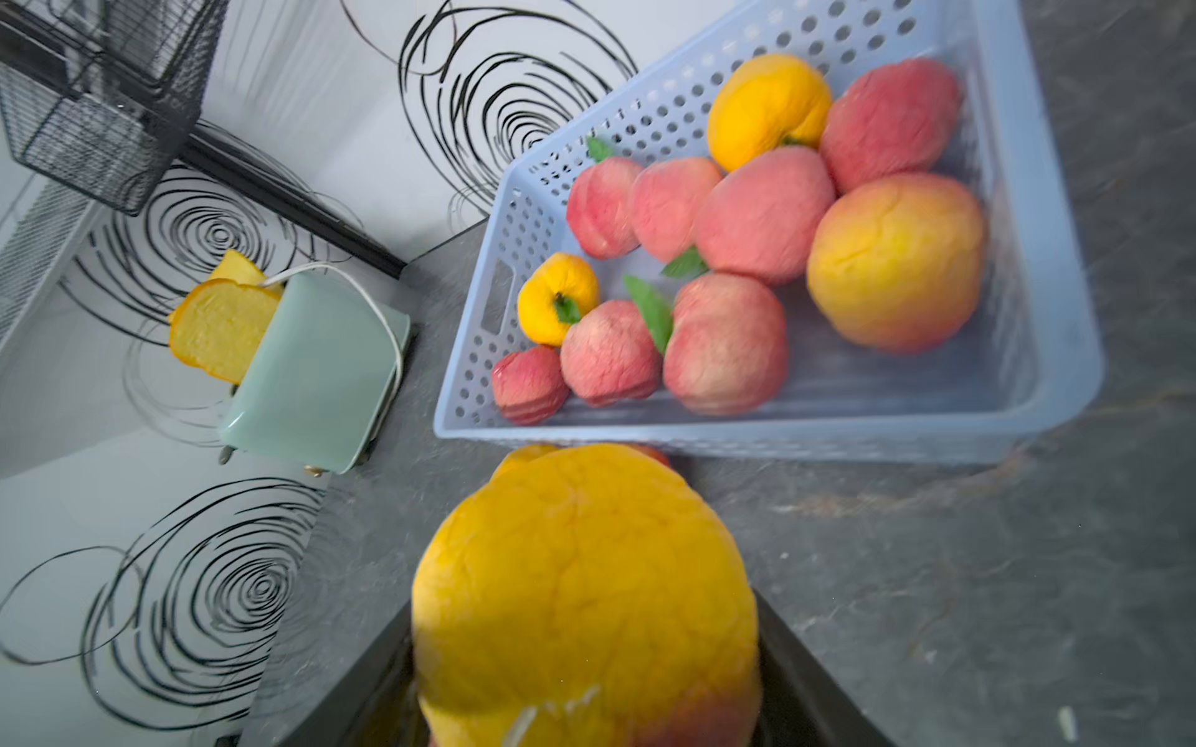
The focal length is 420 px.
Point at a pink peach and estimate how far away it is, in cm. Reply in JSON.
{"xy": [608, 351], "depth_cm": 26.1}
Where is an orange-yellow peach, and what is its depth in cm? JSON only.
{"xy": [899, 242], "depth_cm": 16.4}
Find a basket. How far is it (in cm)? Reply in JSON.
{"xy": [928, 421], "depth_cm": 12.9}
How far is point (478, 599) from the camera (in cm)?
6.9
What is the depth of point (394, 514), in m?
0.492
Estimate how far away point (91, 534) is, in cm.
52.8
